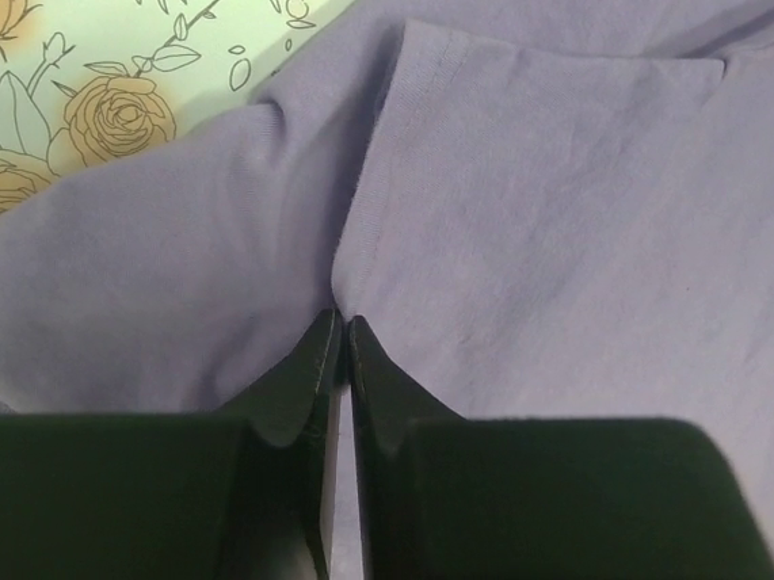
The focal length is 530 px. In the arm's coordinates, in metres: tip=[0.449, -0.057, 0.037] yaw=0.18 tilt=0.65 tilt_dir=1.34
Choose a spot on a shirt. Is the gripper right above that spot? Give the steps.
Shirt: pixel (494, 201)
Going straight down, the gripper lands at: (329, 305)
Offset right in the image ≈ 0.053 m
Offset up in the image ≈ 0.030 m
Image right, in the arm's axes = (cos(yaw), sin(yaw)) = (cos(0.18), sin(0.18)) = (0.984, 0.179)
Image up, in the arm's axes = (-sin(yaw), cos(yaw)) = (-0.179, 0.984)
Move = offset right * image right + offset up * image up = 0.053 * (0.984, 0.179) + 0.030 * (-0.179, 0.984) = (0.047, 0.039) m
Goal = tip + move = (0.449, -0.057) + (0.047, 0.039) = (0.496, -0.018) m
Length of the move = sqrt(0.047^2 + 0.039^2) = 0.061 m
Lined up (within 0.02 m)? 0.061 >= 0.02, so no
